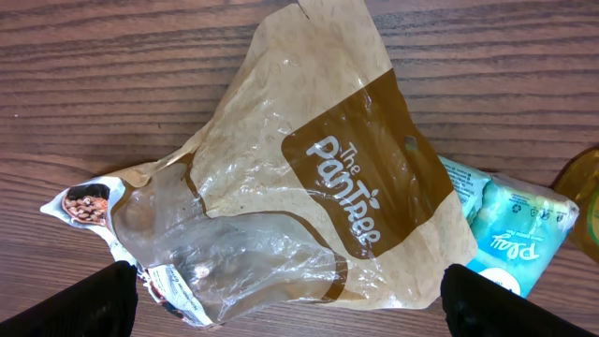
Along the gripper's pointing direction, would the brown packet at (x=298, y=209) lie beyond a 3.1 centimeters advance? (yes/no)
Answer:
Yes.
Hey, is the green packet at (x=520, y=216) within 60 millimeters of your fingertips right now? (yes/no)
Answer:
No.
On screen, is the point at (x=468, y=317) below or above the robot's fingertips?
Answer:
The point at (x=468, y=317) appears below the robot's fingertips in the picture.
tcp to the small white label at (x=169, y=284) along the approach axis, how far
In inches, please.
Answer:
3 inches from the fingertips.
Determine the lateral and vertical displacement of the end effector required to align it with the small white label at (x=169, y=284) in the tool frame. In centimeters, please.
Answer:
It's 8 centimeters left and 7 centimeters down in the gripper's frame.
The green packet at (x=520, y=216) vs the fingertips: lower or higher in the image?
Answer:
In the image, the green packet at (x=520, y=216) appears higher than the fingertips.
